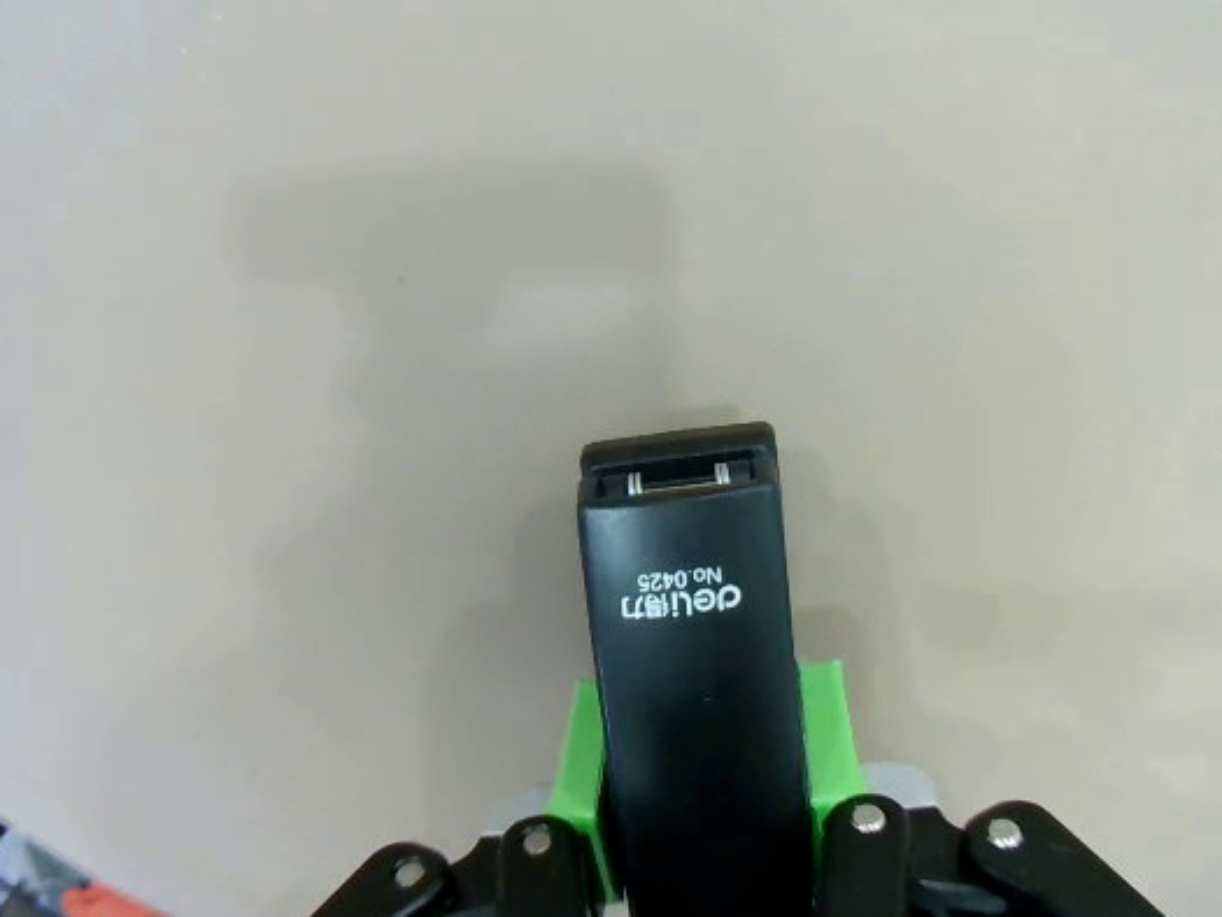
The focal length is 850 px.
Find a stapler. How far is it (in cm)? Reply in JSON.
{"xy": [692, 718], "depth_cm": 11.1}
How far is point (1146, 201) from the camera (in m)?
0.151
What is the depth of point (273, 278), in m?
0.142
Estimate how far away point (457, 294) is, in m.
0.146
